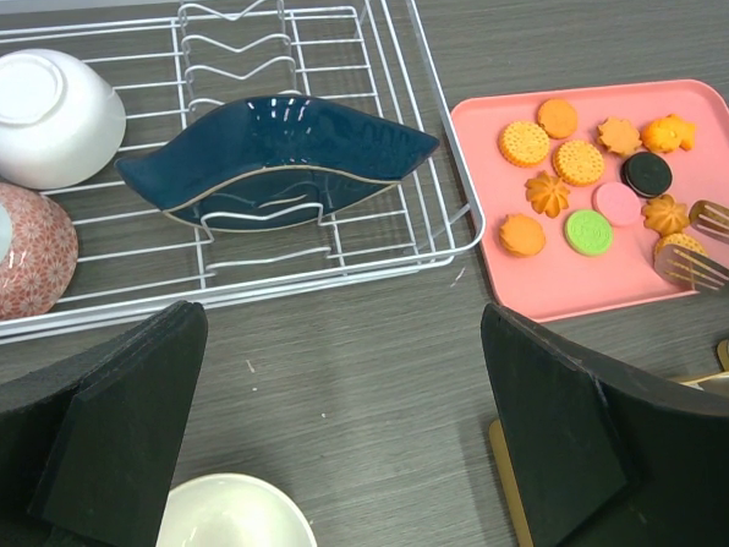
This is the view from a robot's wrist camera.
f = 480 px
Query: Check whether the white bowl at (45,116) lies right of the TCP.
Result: no
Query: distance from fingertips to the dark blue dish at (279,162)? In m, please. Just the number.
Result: 0.155
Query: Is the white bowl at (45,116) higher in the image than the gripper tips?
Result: yes
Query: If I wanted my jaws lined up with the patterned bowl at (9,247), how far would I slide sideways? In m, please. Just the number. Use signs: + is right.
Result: -0.222
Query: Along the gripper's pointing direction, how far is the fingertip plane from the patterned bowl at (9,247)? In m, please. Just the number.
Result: 0.124
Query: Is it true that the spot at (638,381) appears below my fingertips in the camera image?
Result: yes
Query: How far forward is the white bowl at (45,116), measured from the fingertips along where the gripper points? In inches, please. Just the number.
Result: 8.1
